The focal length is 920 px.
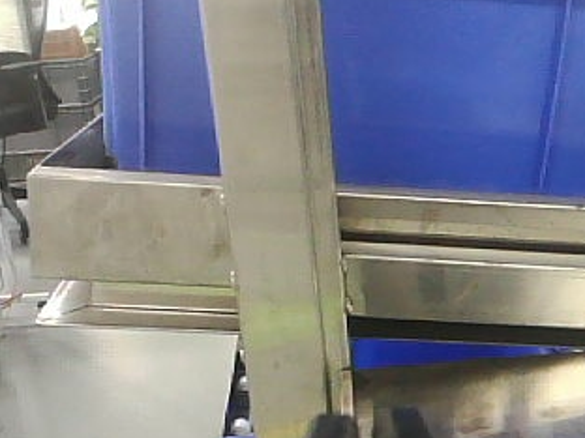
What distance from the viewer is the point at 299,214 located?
0.53 meters

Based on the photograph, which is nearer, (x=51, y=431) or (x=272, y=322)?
(x=272, y=322)

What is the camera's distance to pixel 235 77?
0.51 m

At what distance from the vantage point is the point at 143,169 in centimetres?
65.6

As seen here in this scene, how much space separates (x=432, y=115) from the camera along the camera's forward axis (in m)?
0.65

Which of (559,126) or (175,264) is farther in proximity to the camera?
(559,126)

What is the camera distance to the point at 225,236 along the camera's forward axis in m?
0.57

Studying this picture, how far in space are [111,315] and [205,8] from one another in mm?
241

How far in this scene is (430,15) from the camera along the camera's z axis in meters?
0.62

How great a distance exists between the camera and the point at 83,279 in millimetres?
588

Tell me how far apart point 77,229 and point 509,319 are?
0.27m

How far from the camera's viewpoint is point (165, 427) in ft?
7.12

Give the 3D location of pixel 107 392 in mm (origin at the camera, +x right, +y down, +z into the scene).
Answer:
(-465, 440, 2390)

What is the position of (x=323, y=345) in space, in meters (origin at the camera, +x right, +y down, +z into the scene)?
(0.018, 0.075, 0.548)

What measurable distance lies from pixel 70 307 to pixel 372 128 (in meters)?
0.24

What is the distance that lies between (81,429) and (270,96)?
1856 millimetres

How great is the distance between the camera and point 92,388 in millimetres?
2410

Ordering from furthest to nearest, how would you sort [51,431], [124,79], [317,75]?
[51,431], [124,79], [317,75]

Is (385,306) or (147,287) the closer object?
(385,306)

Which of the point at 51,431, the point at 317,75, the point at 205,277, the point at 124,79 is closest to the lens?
the point at 317,75

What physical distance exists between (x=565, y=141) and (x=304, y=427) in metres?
0.28

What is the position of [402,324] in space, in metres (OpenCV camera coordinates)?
(0.067, 0.065, 0.567)

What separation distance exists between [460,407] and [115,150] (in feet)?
1.03
